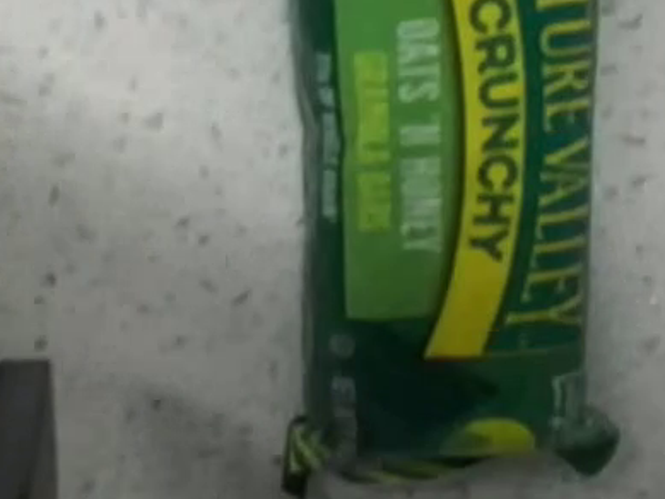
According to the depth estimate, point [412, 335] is 178 millimeters from the camera.
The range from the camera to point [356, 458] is 188 millimeters.
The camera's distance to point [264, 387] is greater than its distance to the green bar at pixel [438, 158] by 36 millimeters.
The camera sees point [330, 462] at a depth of 191 millimeters.
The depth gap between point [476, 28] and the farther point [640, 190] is 36 millimeters.
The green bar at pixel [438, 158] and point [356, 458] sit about 48 millimeters from each other.
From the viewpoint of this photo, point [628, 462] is 218 millimeters away.
